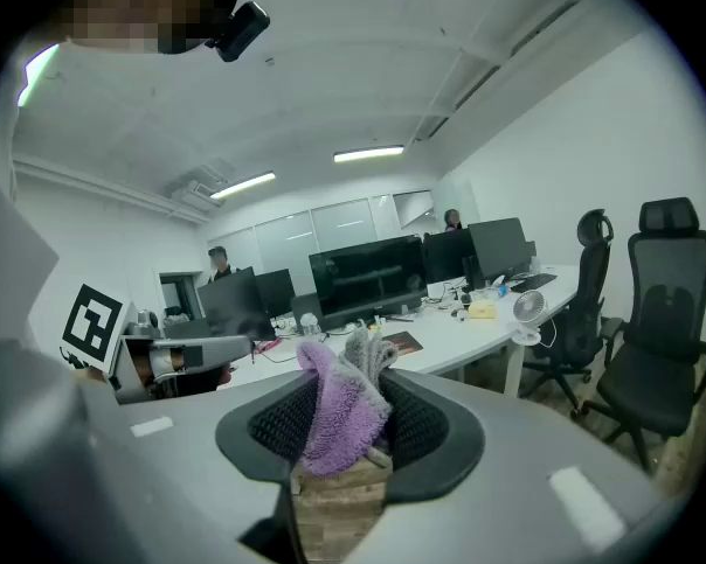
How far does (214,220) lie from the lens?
311.1 cm

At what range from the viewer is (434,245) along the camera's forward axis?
4.214 ft

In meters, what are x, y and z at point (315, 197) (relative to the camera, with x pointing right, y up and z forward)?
(-0.762, 1.696, 3.309)

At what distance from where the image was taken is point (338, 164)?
327.5 cm

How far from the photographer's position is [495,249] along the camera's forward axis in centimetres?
102.8

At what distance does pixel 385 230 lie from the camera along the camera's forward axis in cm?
354.5

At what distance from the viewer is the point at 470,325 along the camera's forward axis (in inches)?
27.14

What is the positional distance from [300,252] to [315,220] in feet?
2.35

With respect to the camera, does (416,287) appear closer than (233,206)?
Yes

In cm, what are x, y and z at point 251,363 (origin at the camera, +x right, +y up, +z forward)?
(-51.4, -41.9, 78.2)

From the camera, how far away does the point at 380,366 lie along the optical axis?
4.05 inches

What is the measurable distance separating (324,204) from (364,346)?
3654 mm

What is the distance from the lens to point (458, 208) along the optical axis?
3.11 metres

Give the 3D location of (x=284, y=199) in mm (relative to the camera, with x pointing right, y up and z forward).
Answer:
(-1382, 1683, 3244)

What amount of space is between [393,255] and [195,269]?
13.437 ft

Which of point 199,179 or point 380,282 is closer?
point 380,282

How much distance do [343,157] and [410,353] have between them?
122.04 inches

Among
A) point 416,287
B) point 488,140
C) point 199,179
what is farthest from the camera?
point 199,179

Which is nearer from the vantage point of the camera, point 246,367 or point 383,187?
point 246,367

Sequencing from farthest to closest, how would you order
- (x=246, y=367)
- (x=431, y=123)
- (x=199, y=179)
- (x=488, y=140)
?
(x=431, y=123)
(x=199, y=179)
(x=488, y=140)
(x=246, y=367)

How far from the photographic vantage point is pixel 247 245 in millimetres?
3259

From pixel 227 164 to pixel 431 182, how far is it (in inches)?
165.13

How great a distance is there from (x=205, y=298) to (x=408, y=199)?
12.864 ft
